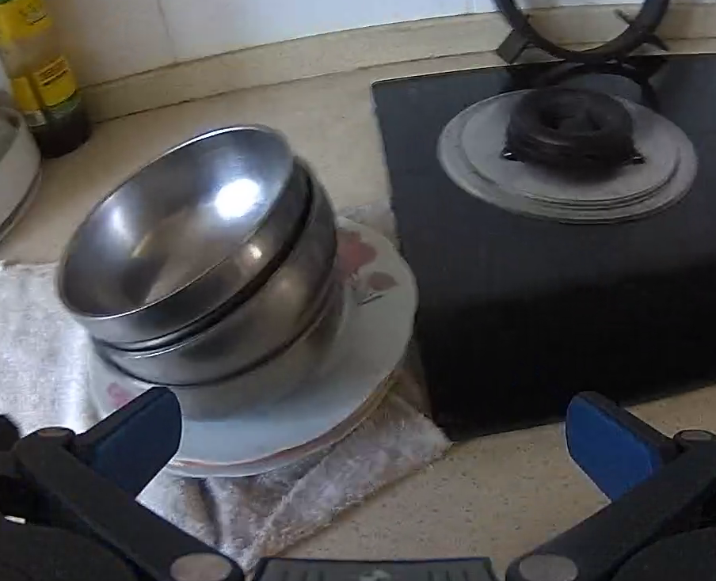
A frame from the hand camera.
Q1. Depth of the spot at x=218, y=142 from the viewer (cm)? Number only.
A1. 26.1

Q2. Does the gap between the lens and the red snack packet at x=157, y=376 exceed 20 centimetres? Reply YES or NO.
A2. No red snack packet in this image

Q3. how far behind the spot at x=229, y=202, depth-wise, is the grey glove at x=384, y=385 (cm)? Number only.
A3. Not visible

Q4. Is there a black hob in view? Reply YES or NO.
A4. YES

